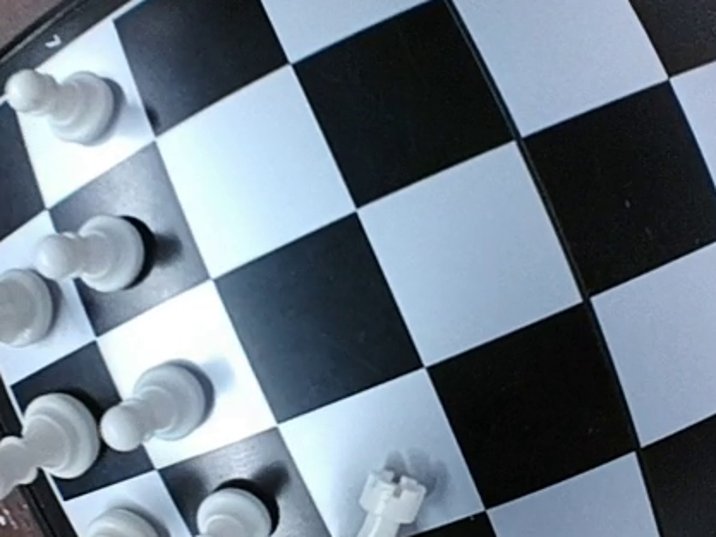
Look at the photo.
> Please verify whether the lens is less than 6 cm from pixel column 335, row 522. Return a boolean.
False
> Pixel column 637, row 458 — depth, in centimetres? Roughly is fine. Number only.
10
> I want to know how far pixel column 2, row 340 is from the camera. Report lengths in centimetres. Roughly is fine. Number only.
11
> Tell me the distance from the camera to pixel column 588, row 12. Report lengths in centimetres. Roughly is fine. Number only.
10
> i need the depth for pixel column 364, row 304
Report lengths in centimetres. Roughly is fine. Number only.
11
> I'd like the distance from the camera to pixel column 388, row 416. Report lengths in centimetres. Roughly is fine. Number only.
11
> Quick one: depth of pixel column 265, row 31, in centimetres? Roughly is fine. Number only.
11
